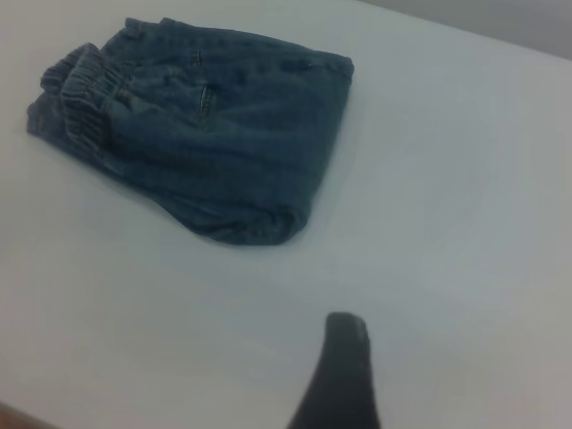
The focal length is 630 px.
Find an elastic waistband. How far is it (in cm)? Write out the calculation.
Pixel: (83, 78)
Endpoints: (64, 112), (123, 81)
Apparent span = √((123 − 64)² + (112 − 81)²) = 67 px
Real span ≈ 6.7 cm
Distance from the camera = focal length × real span / apparent span = 630 × 6.7 / 67 = 63.0 cm
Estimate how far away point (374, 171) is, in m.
0.607
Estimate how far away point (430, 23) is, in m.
0.771
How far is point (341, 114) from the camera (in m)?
0.628
